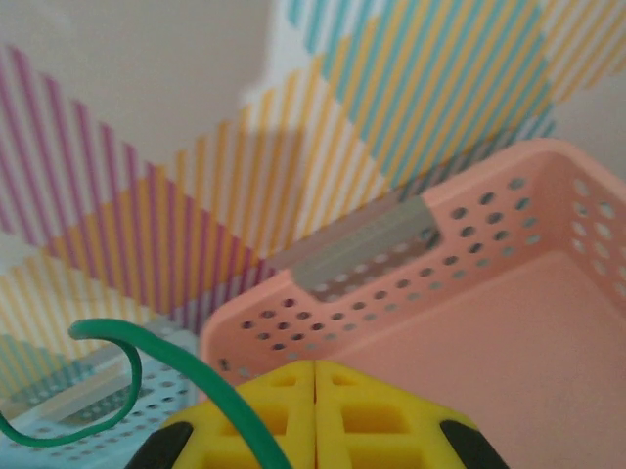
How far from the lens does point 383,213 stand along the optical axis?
0.732 feet

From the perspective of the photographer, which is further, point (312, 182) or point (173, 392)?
point (173, 392)

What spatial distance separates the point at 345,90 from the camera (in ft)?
0.55

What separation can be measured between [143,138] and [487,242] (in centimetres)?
18.2

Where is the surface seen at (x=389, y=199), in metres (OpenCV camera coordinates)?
(0.046, -0.020, 0.217)

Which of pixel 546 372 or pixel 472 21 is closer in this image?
pixel 472 21

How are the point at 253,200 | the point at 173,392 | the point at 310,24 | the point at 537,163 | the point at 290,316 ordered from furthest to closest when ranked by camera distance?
1. the point at 173,392
2. the point at 290,316
3. the point at 253,200
4. the point at 537,163
5. the point at 310,24

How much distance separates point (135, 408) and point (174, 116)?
21.4 cm

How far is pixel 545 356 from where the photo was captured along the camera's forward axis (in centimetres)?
19.5

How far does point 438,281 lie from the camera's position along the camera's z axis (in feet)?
0.74

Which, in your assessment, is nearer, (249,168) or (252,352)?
(249,168)

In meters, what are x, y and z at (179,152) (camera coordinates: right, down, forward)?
(-0.060, -0.039, 0.178)

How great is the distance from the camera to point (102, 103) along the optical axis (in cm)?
15.7

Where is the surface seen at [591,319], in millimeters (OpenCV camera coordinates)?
(143, 43, 193)

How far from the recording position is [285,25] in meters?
0.15

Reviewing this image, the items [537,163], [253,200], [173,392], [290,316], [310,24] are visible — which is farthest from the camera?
[173,392]

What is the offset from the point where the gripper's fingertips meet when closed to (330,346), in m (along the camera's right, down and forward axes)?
(0.013, 0.037, 0.158)

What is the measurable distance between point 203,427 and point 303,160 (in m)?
0.15

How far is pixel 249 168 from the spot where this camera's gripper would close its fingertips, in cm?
12.2

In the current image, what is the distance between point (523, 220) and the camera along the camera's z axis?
0.654ft

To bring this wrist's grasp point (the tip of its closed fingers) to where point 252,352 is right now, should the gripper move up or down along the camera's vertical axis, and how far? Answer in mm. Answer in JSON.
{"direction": "down", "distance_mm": 37}

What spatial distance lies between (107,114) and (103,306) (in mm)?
139

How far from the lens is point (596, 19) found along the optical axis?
6.38 inches

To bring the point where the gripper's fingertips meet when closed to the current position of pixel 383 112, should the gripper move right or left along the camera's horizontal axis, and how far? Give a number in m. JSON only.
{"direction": "right", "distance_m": 0.034}

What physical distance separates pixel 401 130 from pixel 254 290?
11.7 cm

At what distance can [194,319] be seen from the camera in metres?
0.27
